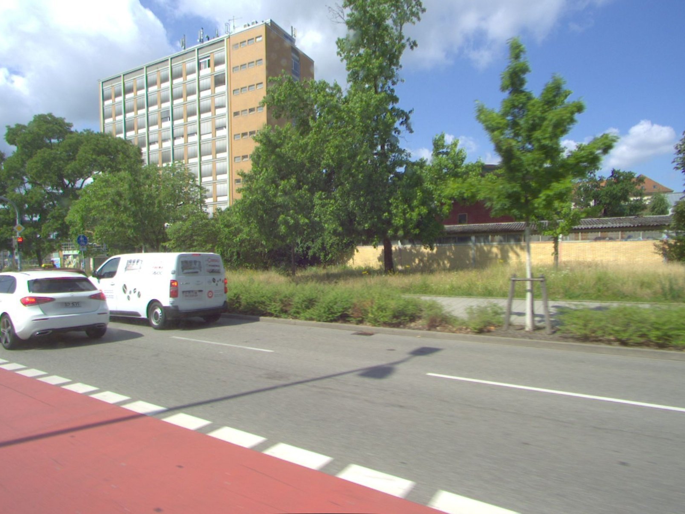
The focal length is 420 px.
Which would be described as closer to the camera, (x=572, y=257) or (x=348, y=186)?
(x=348, y=186)

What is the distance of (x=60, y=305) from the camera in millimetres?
7892

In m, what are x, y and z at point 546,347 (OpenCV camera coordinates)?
(3.80, 1.63, 8.00)

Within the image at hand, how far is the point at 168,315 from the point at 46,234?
50967mm

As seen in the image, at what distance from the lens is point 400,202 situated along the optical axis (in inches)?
796

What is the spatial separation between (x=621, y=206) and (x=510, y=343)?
3533 inches

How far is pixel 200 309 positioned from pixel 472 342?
646cm

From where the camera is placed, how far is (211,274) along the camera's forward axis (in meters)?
10.8

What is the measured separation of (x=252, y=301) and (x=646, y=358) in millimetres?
9240

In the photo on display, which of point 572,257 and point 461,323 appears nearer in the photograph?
point 461,323

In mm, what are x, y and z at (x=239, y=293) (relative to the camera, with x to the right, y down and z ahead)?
(-3219, 1098, 12981)

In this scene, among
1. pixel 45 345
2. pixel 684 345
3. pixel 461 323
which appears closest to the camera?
pixel 684 345

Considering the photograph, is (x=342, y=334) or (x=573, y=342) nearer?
(x=573, y=342)

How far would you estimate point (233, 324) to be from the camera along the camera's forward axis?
36.5 ft

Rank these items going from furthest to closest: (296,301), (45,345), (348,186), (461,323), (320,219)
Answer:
(348,186)
(320,219)
(296,301)
(461,323)
(45,345)

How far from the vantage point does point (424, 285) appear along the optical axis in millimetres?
16904

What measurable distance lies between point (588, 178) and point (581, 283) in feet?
23.6

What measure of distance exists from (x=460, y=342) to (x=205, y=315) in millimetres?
6324

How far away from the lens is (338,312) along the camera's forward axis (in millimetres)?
10809

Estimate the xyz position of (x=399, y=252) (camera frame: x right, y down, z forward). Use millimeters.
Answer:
(4251, -361, 31745)

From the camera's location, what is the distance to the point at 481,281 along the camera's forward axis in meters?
16.5

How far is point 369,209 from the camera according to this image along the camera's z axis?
20362 millimetres

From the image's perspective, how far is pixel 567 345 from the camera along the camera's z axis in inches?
310
